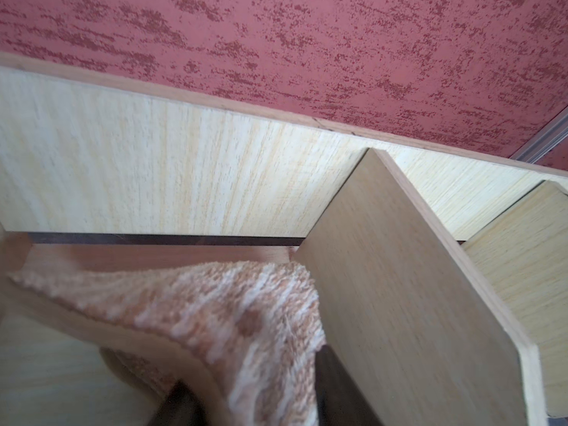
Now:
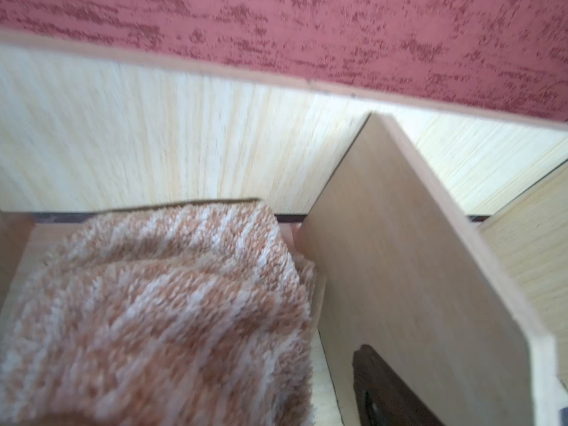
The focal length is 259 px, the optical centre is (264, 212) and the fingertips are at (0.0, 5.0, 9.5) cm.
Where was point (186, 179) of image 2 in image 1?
[196, 203]
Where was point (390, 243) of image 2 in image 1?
[389, 266]
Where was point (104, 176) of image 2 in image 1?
[118, 198]
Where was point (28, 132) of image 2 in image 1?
[52, 155]
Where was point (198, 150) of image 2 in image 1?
[211, 176]
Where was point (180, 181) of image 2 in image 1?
[191, 204]
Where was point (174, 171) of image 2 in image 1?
[186, 195]
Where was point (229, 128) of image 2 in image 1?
[243, 157]
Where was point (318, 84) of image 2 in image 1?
[323, 122]
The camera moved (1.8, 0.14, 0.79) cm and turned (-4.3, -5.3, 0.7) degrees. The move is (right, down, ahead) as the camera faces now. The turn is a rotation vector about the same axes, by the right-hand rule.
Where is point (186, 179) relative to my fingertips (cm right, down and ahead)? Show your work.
Same point in image 1: (196, 203)
Lens distortion: small
Without the rotation = (196, 203) rotated by (4.3, 5.3, -0.7) degrees = (221, 184)
Shift in x = 221 - 186 = 35 px
Pixels from centre = 221 - 264 = -43 px
Depth = (focal length * move right - pixels from centre * move ahead) / shift = (259 * 1.8 - (-43) * 0.79) / 35 = (466.2 - (-33.97)) / 35 = 500.17 / 35 = 14.3 cm
Right of the camera = (x - centre x) * depth / focal length = (186 - 264) * 14.3 / 259 = -4.3 cm
Down from the camera = (y - centre y) * depth / focal length = (179 - 212) * 14.3 / 259 = -1.8 cm
Offset = (right, down, depth) - fingertips = (-4.3, -1.8, 14.3) - (0.0, 5.0, 9.5) = (-4.3, -6.8, 4.8) cm
Between the fingers? no
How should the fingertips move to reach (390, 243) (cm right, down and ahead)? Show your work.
Same point in image 1: (389, 266)
Lens distortion: small
Without the rotation = (389, 266) rotated by (4.3, 5.3, -0.7) degrees = (419, 246)
Shift in x = 419 - 390 = 29 px
Pixels from centre = 419 - 264 = 155 px
Depth = (focal length * move right - pixels from centre * move ahead) / shift = (259 * 1.8 - 155 * 0.79) / 29 = (466.2 - 122.45) / 29 = 343.75 / 29 = 11.9 cm
Right of the camera = (x - centre x) * depth / focal length = (390 - 264) * 11.9 / 259 = 5.8 cm
Down from the camera = (y - centre y) * depth / focal length = (243 - 212) * 11.9 / 259 = 1.4 cm
Offset = (right, down, depth) - fingertips = (5.8, 1.4, 11.9) - (0.0, 5.0, 9.5) = (5.8, -3.6, 2.4) cm
Between the fingers? no
